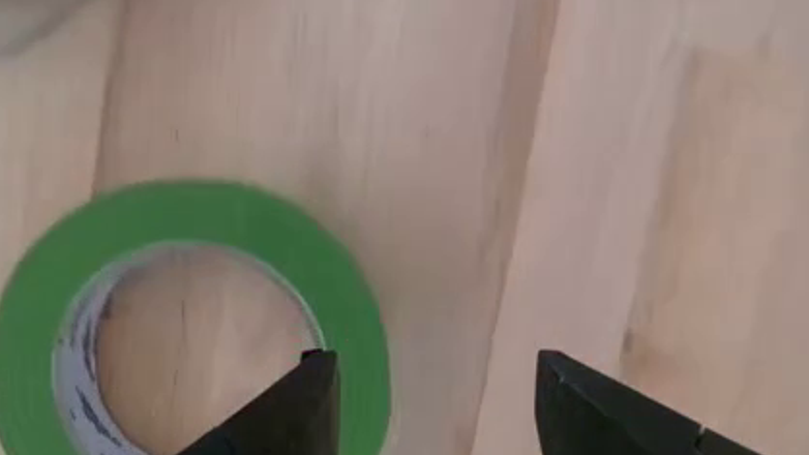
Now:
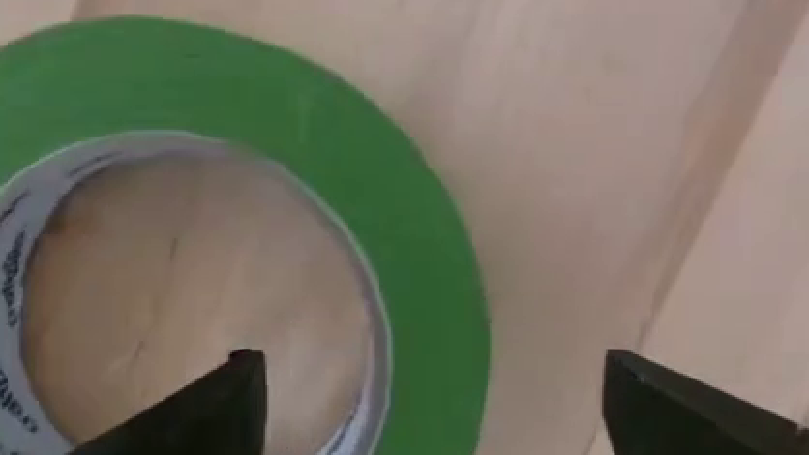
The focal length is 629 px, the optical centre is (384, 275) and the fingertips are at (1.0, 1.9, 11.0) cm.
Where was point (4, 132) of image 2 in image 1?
[72, 266]
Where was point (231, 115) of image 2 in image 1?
[199, 227]
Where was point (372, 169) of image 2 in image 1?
[288, 240]
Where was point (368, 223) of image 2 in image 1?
[297, 273]
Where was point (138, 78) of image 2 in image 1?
[141, 220]
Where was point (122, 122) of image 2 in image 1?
[137, 246]
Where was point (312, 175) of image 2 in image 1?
[256, 249]
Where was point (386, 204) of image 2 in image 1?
[301, 259]
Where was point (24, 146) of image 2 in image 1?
[85, 271]
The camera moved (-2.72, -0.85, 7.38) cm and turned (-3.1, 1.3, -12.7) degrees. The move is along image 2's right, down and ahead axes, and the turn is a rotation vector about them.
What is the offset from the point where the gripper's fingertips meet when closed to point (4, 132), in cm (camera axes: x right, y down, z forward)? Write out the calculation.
In image 1: (72, 266)
Lens distortion: small
With the camera's turn undone = (72, 266) rotated by (3.1, -1.3, 12.7) degrees = (66, 161)
Shift in x = 66 − 4 = 62 px
Pixels from centre = 66 − 384 = -318 px
Depth = (focal length × move right − pixels from centre × move ahead) / shift = (629 × (-2.72) − (-318) × 7.38) / 62 = (-1710.88 − (-2346.84)) / 62 = 635.96 / 62 = 10.3 cm
Right of the camera = (x − centre x) × depth / focal length = (4 − 384) × 10.3 / 629 = -6.2 cm
Down from the camera = (y − centre y) × depth / focal length = (132 − 275) × 10.3 / 629 = -2.3 cm
From the fingertips = (right, down, depth) − fingertips = (-6.2, -2.3, 10.3) − (1.0, 1.9, 11.0) = (-7.2, -4.2, -0.7) cm
If I closed now, would that point be between the fingertips? no
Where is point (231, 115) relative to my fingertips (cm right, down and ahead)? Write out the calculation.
In image 1: (199, 227)
Lens distortion: small
With the camera's turn undone = (199, 227) rotated by (3.1, -1.3, 12.7) degrees = (201, 151)
Shift in y = 151 − 115 = 36 px
Pixels from centre = 151 − 275 = -124 px
Depth = (focal length × move down − pixels from centre × move ahead) / shift = (629 × (-0.85) − (-124) × 7.38) / 36 = (-534.65 − (-915.12)) / 36 = 380.47 / 36 = 10.6 cm
Right of the camera = (x − centre x) × depth / focal length = (231 − 384) × 10.6 / 629 = -2.6 cm
Down from the camera = (y − centre y) × depth / focal length = (115 − 275) × 10.6 / 629 = -2.7 cm
From the fingertips = (right, down, depth) − fingertips = (-2.6, -2.7, 10.6) − (1.0, 1.9, 11.0) = (-3.6, -4.6, -0.4) cm
If I closed now, would that point be between the fingertips? no
